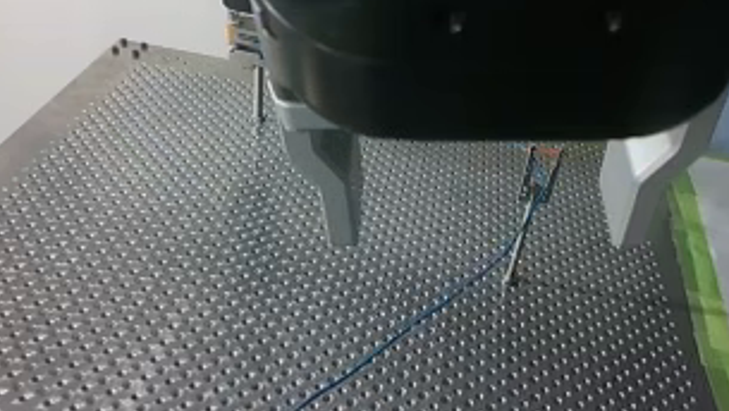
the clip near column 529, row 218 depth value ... 71.9 centimeters.
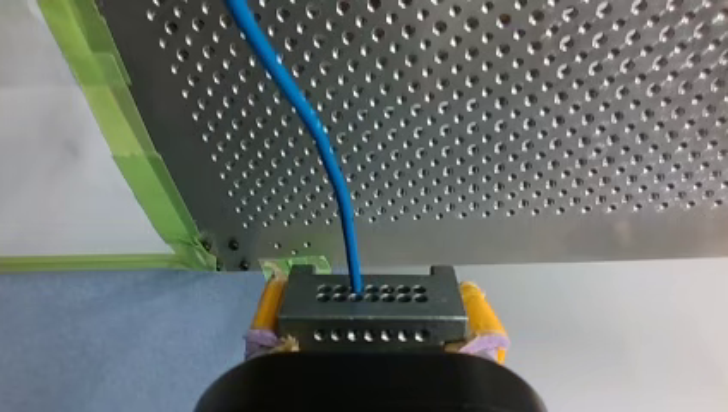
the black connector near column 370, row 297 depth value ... 11.7 centimeters.
